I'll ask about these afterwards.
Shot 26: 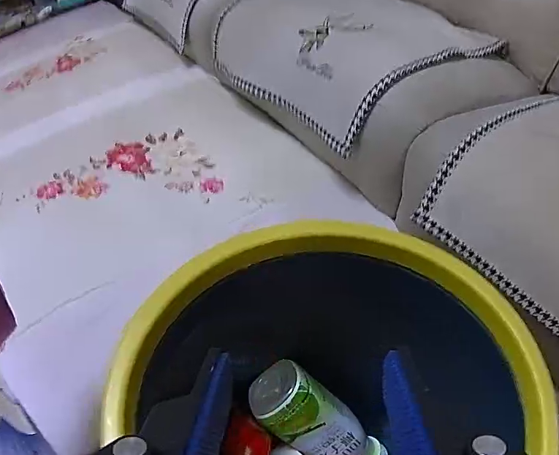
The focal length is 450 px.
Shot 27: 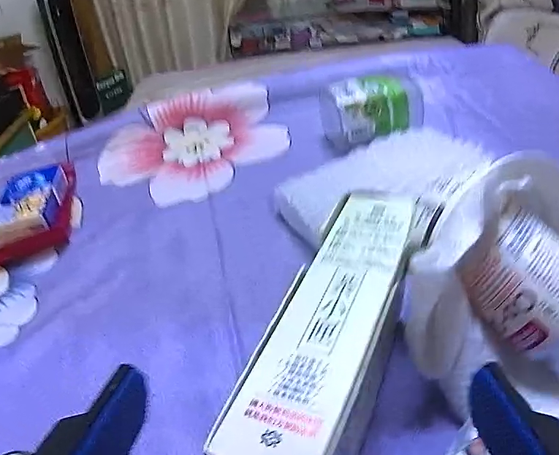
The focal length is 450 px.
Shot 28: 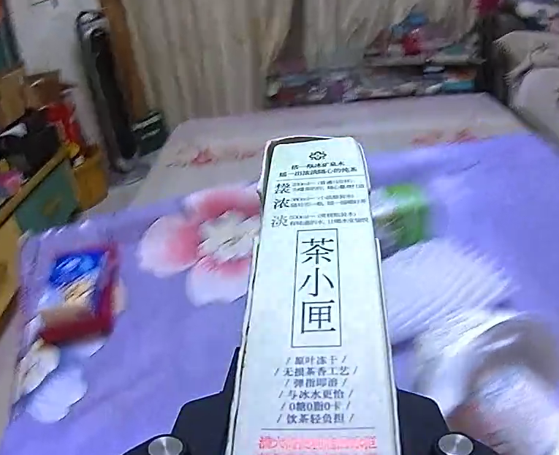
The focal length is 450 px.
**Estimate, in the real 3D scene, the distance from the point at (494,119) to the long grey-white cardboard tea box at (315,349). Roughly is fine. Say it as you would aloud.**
two hundred twenty-three centimetres

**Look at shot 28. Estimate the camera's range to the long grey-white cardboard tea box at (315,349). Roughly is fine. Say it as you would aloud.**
eight centimetres

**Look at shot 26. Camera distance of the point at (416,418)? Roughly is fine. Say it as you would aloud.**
eight centimetres

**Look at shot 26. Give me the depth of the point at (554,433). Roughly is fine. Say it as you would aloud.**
eighteen centimetres

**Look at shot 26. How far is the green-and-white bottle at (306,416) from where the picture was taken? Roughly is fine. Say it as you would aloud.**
thirty-two centimetres

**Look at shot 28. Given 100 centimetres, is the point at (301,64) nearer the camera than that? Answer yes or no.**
no

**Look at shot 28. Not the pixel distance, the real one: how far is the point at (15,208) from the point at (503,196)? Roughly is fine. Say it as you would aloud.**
one hundred seventy-three centimetres

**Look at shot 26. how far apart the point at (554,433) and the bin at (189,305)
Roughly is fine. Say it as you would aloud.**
twenty-one centimetres

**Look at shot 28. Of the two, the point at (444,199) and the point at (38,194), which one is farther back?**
the point at (38,194)

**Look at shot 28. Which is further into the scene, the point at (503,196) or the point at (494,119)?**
the point at (494,119)

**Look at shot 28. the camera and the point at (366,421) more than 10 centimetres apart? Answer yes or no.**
no

